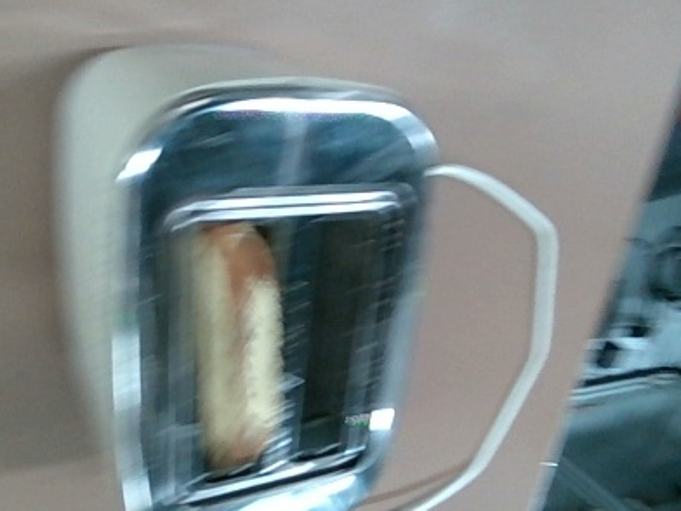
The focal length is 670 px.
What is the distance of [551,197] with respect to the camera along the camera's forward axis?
634 mm

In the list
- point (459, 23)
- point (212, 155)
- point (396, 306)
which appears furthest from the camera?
point (459, 23)

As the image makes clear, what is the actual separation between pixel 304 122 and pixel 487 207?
34.4 cm

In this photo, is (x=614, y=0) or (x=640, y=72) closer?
(x=614, y=0)

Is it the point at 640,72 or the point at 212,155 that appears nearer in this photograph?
the point at 212,155

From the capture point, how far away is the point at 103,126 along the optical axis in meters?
0.299

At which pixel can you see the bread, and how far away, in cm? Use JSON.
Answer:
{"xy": [233, 338], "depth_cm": 29.7}

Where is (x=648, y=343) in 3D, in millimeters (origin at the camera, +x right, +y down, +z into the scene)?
(840, 241, 1862)

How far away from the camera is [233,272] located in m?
0.287

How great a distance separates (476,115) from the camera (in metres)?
0.558

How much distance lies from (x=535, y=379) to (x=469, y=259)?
19.2 cm

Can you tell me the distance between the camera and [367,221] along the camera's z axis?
329 millimetres

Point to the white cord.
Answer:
(544, 298)

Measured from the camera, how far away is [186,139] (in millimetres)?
263

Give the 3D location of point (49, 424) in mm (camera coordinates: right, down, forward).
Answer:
(-209, 122, 465)

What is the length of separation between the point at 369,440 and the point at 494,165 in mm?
298

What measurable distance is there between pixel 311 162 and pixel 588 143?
16.44 inches

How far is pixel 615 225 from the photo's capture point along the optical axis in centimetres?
69.4

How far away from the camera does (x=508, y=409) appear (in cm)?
71.5
